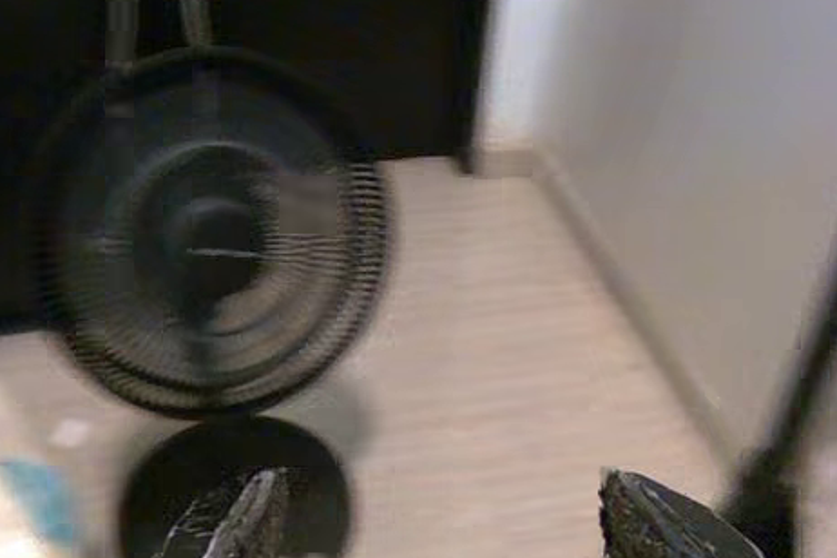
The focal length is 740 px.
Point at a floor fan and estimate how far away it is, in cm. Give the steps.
Position in the image: (205, 198)
Edges: (37, 267), (387, 238)
Size in the image = √((387 - 37)² + (267 - 238)²) = 351 px
True size ≈ 31.3 cm
Depth = focal length · true size / size in the image = 740 · 31.3 / 351 = 66.0 cm
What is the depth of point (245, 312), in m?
0.688
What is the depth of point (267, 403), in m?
0.719
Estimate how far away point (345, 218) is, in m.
0.687
